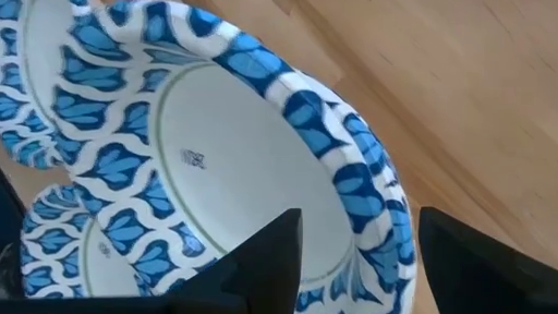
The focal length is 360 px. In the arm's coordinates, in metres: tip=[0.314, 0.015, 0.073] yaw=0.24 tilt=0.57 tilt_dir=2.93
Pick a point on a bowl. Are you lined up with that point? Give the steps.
Bowl: pixel (74, 266)
Where the gripper would land: (433, 180)
Error right in the picture ~ -0.292 m
Error up in the picture ~ -0.095 m
Picture right, in the arm's axes = (cos(yaw), sin(yaw)) = (cos(0.24), sin(0.24)) = (0.971, 0.238)
Picture up, in the arm's axes = (-sin(yaw), cos(yaw)) = (-0.238, 0.971)
Move = error right * picture right + error up * picture up = -0.292 * (0.971, 0.238) + (-0.095) * (-0.238, 0.971) = (-0.261, -0.162) m
New position = tip + move = (0.314, 0.015) + (-0.261, -0.162) = (0.053, -0.147) m
Distance to move = sqrt((-0.261)**2 + (-0.162)**2) = 0.307 m
Lined up (within 0.02 m)? 0.307 >= 0.02, so no
